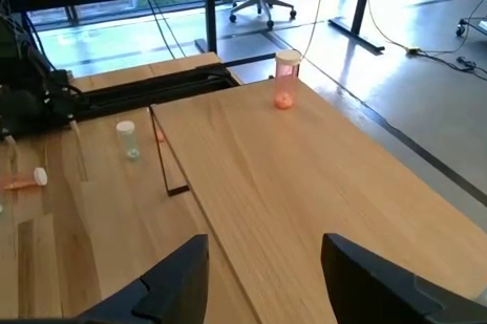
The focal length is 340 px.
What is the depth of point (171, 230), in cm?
45.5
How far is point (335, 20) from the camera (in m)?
3.173
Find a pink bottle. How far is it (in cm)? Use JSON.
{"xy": [289, 57], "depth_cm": 36.2}
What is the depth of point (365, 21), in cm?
315.1
